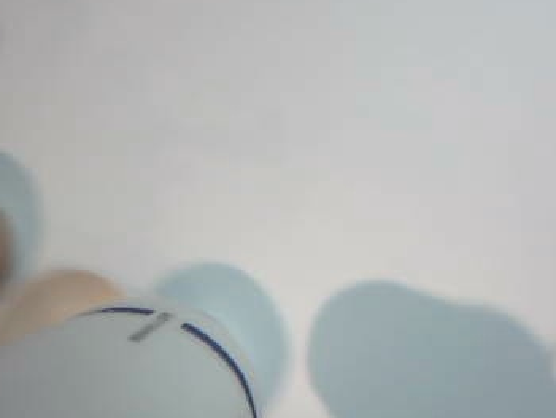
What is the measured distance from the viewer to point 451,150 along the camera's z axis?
0.926ft

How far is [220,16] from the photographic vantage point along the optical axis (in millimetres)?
327

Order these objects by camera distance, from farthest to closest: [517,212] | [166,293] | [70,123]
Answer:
[70,123]
[166,293]
[517,212]

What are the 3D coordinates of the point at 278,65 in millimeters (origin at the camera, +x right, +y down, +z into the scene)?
(0, -61, 314)

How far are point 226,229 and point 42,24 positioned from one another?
0.477 feet

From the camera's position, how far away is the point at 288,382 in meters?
0.294

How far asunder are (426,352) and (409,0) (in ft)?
0.461

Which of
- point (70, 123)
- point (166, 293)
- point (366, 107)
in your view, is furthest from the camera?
point (70, 123)

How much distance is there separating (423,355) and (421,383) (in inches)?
0.43

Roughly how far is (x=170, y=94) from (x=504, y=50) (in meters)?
0.146

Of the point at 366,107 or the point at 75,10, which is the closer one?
the point at 366,107

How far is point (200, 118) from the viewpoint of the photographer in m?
0.325

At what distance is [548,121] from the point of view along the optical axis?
27.1 centimetres

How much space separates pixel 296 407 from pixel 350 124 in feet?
0.387

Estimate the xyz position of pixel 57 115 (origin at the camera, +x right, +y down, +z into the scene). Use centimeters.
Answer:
(-10.6, -4.5, 35.4)

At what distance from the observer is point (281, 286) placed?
30.0cm

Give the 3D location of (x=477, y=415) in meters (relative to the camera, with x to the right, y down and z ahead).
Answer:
(0.074, 0.077, 0.266)

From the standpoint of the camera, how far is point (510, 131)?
0.902ft

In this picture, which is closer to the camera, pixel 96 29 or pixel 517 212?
pixel 517 212

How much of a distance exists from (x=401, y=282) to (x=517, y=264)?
0.144ft

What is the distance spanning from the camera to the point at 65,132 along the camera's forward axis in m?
0.350

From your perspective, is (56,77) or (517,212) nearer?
(517,212)

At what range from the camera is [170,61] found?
33.4cm
